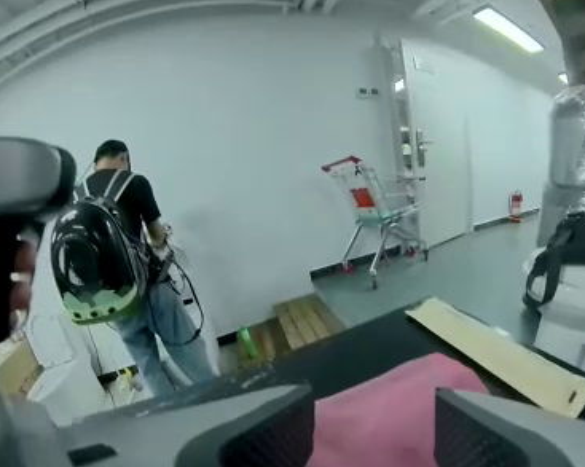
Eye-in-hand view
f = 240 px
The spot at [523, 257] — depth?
Approximately 1391 mm.
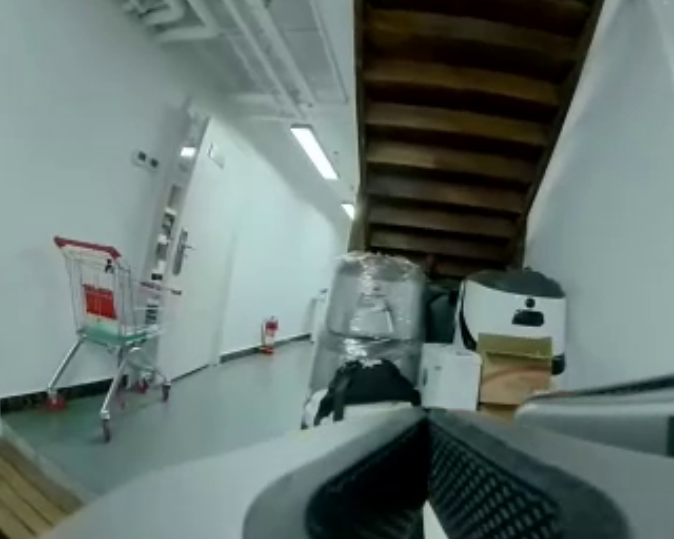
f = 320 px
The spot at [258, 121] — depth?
Approximately 3132 mm.
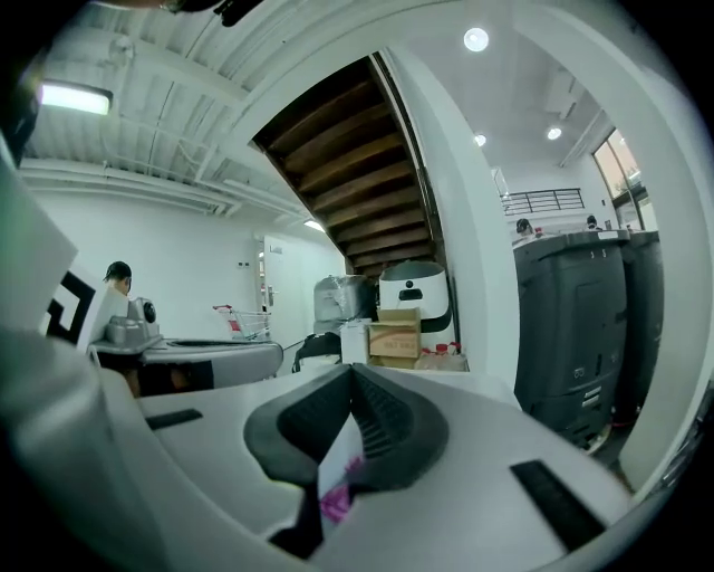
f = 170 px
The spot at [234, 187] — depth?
Approximately 1638 mm.
